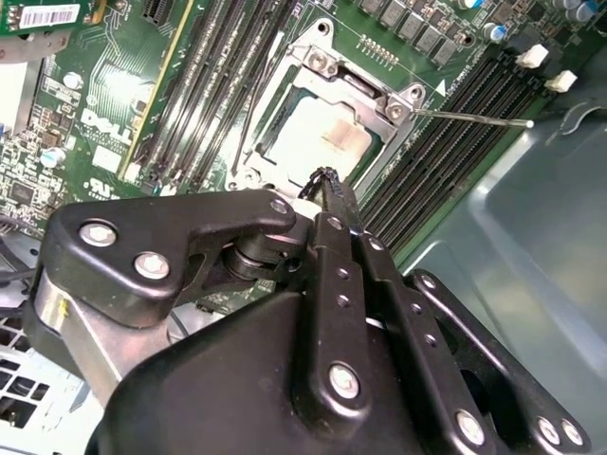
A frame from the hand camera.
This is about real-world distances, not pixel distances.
The vector from the point at [18, 357] to the point at [597, 104] has a length of 35.3 cm.
The point at [18, 357] has a depth from the camera of 23.7 cm.
The camera is separated from the point at [597, 104] by 17.2 cm.
Looking through the camera, the point at [80, 173] is about 21.2 cm away.
From the viewpoint of this photo, the point at [303, 437] is 6.1 cm away.
From the viewpoint of this photo, the point at [235, 321] is 7.7 cm away.
